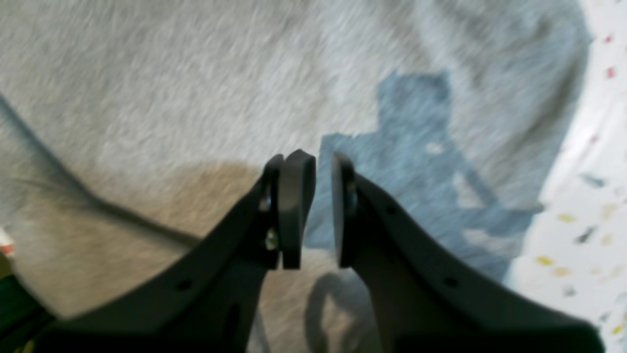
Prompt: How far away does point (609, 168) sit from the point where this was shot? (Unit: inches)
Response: About 6.2 inches.

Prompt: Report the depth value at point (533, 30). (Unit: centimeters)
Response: Roughly 15.4 centimeters.

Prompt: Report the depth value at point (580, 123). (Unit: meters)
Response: Close to 0.155 meters.

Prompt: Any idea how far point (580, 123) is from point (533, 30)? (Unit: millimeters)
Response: My estimate is 61 millimeters.

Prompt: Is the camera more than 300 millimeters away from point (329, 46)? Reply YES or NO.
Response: NO.

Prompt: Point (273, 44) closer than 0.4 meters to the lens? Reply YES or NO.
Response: YES.

